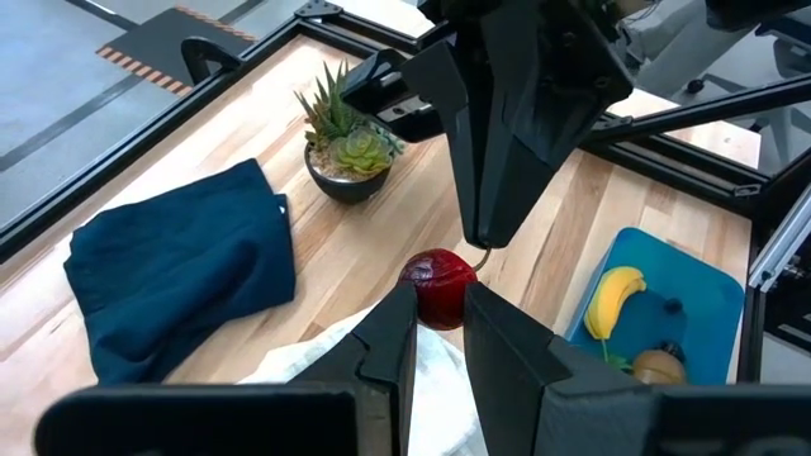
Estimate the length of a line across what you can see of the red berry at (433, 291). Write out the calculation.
Real size ≈ 2.1 cm
Edges: (423, 321), (448, 249)
Size in pixels = √((448 - 423)² + (321 - 249)²) = 76 px
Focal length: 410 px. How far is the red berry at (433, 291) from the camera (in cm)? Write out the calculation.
Depth = focal length · real size / size in pixels = 410 · 2.1 / 76 = 11.3 cm
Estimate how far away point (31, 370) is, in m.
0.380
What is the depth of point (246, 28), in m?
2.159
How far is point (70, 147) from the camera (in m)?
1.637
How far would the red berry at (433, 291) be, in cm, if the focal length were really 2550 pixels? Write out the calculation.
Depth = focal length · real size / size in pixels = 2550 · 2.1 / 76 = 70.5 cm
